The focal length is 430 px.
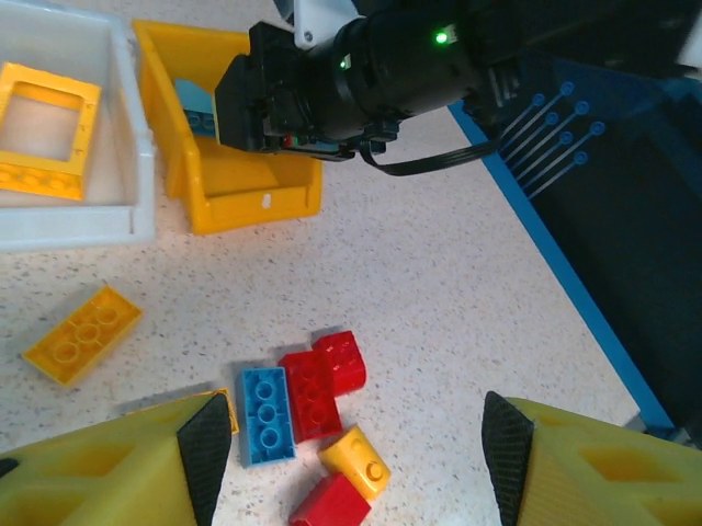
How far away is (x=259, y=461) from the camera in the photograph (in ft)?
0.915

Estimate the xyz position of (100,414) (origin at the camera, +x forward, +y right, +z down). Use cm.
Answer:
(26.8, -15.9, 9.7)

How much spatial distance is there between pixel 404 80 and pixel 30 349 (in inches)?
10.23

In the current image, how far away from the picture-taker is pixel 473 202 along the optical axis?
0.577 meters

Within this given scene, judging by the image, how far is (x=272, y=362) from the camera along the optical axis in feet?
1.107

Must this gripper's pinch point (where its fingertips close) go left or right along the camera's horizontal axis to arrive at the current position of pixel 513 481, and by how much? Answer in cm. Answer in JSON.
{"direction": "right", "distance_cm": 2.8}

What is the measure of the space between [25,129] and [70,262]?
125 millimetres

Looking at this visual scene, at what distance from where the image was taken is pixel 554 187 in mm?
632

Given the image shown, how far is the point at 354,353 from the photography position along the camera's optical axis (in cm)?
35.1

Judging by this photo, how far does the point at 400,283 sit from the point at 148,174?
256mm

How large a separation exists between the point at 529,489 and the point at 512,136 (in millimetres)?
686

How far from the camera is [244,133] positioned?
26.4 cm

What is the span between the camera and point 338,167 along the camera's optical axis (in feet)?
1.601

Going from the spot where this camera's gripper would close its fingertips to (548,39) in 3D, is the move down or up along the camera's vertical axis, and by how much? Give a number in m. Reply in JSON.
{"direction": "up", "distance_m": 0.115}

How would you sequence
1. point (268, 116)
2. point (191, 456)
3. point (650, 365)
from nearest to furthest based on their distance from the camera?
1. point (191, 456)
2. point (268, 116)
3. point (650, 365)

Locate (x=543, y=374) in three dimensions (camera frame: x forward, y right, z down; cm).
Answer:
(47.3, 21.5, 12.5)

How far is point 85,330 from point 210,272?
10.4 cm

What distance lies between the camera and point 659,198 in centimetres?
52.8

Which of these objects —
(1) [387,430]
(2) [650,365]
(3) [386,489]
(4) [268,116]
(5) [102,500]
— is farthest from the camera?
(2) [650,365]

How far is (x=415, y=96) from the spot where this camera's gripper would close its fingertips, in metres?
0.170

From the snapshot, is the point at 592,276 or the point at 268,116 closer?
the point at 268,116

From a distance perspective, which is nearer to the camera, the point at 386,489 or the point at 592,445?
the point at 592,445

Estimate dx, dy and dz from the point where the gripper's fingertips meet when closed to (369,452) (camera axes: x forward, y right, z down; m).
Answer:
(0.213, 0.012, 0.102)

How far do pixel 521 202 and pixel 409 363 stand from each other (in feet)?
1.217

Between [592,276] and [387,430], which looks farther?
[592,276]

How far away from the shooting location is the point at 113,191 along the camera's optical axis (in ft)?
1.136

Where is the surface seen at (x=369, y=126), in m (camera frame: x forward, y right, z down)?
(0.244, 0.010, -0.078)
